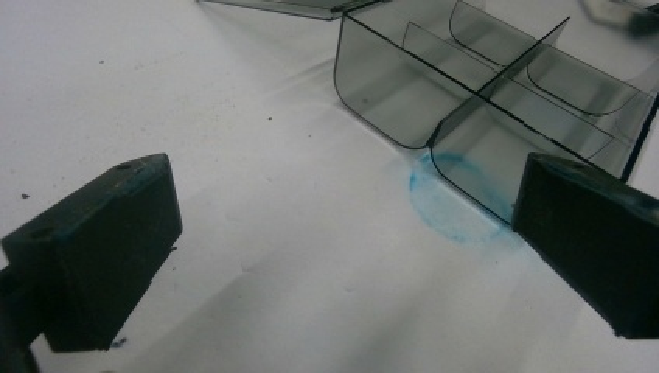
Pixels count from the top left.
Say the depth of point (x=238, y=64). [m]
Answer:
0.186 m.
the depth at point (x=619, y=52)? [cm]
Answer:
27.4 cm.
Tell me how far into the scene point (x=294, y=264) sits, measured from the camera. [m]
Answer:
0.121 m.
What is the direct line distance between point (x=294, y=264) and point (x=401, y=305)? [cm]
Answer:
4.1 cm.
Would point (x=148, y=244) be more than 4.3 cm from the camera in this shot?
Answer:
Yep.
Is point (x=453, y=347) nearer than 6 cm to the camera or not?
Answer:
Nope.
